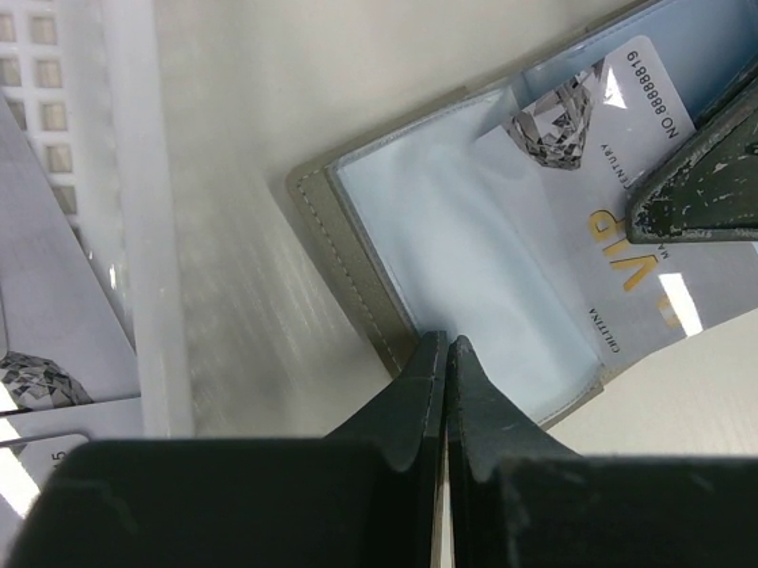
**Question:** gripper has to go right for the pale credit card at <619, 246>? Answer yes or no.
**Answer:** Yes

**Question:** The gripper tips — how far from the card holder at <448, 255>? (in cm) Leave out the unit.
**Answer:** 2.6

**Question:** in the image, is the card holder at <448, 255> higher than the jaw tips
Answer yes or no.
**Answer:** Yes

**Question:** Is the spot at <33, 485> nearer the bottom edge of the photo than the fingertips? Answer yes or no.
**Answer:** Yes

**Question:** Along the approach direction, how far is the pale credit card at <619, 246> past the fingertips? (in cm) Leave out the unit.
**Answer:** 2.3

